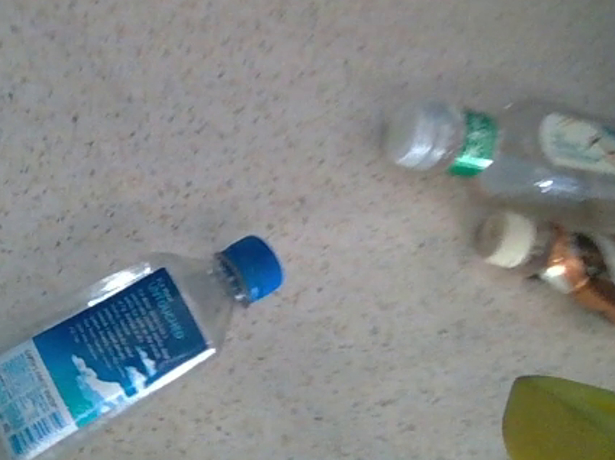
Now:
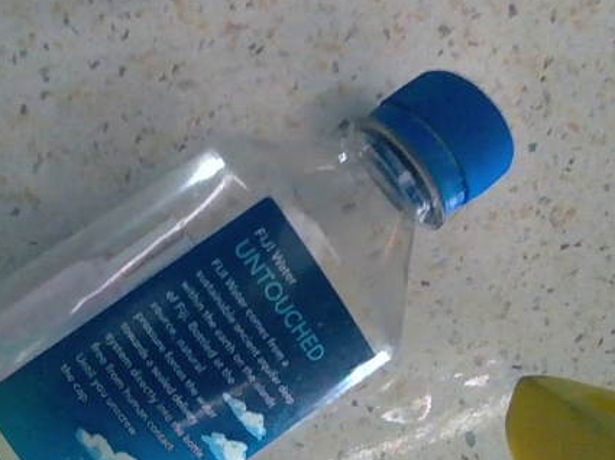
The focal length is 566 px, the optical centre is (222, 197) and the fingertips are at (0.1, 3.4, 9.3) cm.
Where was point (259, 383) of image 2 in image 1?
[152, 344]
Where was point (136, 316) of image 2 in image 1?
[104, 309]
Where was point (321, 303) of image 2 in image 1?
[186, 317]
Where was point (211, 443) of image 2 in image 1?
[129, 371]
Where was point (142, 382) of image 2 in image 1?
[103, 337]
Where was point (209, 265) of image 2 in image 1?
[137, 292]
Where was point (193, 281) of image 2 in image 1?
[129, 297]
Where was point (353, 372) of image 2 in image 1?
[198, 354]
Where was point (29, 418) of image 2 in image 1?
[52, 348]
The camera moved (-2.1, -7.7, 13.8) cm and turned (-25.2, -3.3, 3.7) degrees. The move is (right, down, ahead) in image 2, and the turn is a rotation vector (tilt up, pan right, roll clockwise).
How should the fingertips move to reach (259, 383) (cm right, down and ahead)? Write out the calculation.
Same point in image 1: (152, 344)
Lens distortion: small
Corrected for the turn = (152, 344) rotated by (25.2, 3.3, -3.7) degrees = (188, 94)
Shift in y = 94 − 383 = -289 px
Pixels from centre = 94 − 197 = -103 px
Depth = (focal length × move down − pixels from centre × move ahead) ÷ shift = (566 × (-7.7) − (-103) × 13.8) ÷ (-289) = (-4358.2 − (-1421.4)) ÷ (-289) = -2936.8 ÷ (-289) = 10.2 cm
Right of the camera = (x − centre x) × depth ÷ focal length = (259 − 222) × 10.2 ÷ 566 = 0.7 cm
Down from the camera = (y − centre y) × depth ÷ focal length = (383 − 197) × 10.2 ÷ 566 = 3.4 cm
From the fingertips = (right, down, depth) − fingertips = (0.7, 3.4, 10.2) − (0.1, 3.4, 9.3) = (0.6, 0.0, 0.9) cm
Between the fingers? maybe
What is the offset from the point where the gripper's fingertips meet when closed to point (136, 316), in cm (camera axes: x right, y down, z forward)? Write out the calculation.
Same point in image 1: (104, 309)
Lens distortion: small
Corrected for the turn = (104, 309) rotated by (25.2, 3.3, -3.7) degrees = (137, 63)
Shift in y = 63 − 316 = -253 px
Pixels from centre = 63 − 197 = -134 px
Depth = (focal length × move down − pixels from centre × move ahead) ÷ shift = (566 × (-7.7) − (-134) × 13.8) ÷ (-253) = (-4358.2 − (-1849.2)) ÷ (-253) = -2509 ÷ (-253) = 9.9 cm
Right of the camera = (x − centre x) × depth ÷ focal length = (136 − 222) × 9.9 ÷ 566 = -1.5 cm
Down from the camera = (y − centre y) × depth ÷ focal length = (316 − 197) × 9.9 ÷ 566 = 2.1 cm
From the fingertips = (right, down, depth) − fingertips = (-1.5, 2.1, 9.9) − (0.1, 3.4, 9.3) = (-1.6, -1.3, 0.6) cm
Between the fingers? maybe
